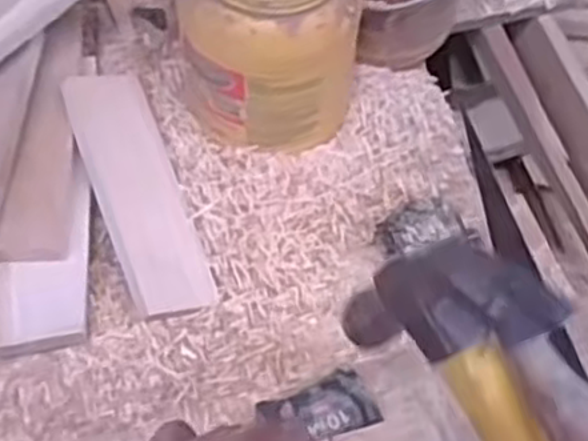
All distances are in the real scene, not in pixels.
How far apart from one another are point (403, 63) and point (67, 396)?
46.3 cm

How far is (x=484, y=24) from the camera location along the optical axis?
100.6cm

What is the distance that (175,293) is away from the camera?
2.569ft

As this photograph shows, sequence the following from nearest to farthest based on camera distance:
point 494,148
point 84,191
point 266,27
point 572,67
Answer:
1. point 266,27
2. point 84,191
3. point 572,67
4. point 494,148

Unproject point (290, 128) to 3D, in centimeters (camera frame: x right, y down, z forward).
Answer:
(-0.4, -8.4, 82.7)

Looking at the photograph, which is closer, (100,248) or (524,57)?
(100,248)

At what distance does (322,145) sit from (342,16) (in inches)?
6.01

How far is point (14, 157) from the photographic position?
80.3cm

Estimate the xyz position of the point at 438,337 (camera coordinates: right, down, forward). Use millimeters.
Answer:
(60, 49, 383)

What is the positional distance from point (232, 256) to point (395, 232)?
0.149 m

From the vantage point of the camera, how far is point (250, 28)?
2.400ft

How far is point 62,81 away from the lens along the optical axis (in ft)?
2.756

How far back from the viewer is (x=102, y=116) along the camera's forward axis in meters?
0.829

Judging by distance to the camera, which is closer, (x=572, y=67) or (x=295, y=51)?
(x=295, y=51)

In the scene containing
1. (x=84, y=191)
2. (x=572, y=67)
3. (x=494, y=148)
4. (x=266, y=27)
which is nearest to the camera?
(x=266, y=27)

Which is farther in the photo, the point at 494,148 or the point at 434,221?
the point at 494,148

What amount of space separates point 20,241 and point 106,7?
0.270 metres

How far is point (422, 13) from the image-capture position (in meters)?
0.914

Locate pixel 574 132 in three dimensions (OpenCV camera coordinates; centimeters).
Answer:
(30.6, -9.6, 99.2)

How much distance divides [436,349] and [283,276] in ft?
1.447

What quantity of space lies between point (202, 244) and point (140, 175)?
3.33 inches

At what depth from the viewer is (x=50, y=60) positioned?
0.859m

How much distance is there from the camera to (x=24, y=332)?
0.755 metres
